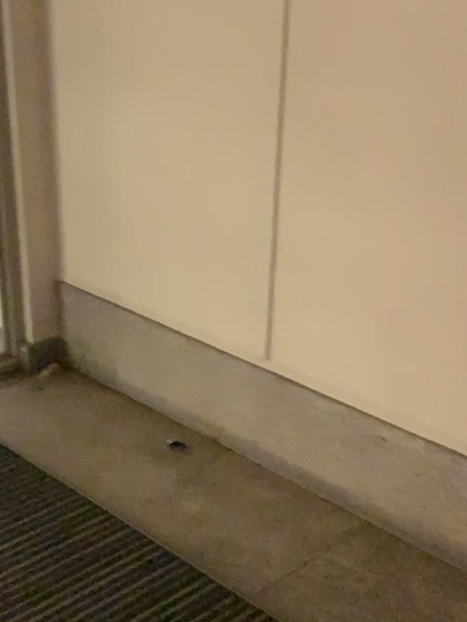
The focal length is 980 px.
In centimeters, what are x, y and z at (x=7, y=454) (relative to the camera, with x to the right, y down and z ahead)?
(-66, 42, 285)

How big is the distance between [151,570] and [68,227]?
1.30m

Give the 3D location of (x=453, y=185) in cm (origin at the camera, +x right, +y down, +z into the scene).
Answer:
(47, -27, 217)

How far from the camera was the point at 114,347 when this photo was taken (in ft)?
10.5

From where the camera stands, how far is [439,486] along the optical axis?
2382 millimetres

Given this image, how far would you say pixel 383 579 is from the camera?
7.64 feet

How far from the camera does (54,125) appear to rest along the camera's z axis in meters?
3.12

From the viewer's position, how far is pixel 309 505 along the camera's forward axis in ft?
8.60

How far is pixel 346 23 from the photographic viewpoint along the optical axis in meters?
2.26

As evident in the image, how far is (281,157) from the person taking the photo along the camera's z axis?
251 centimetres

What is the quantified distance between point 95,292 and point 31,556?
1.06 metres

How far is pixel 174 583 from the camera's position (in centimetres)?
231

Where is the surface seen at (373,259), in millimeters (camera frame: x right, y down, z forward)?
(335, -121, 2374)

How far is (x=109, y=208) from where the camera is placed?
3.06m
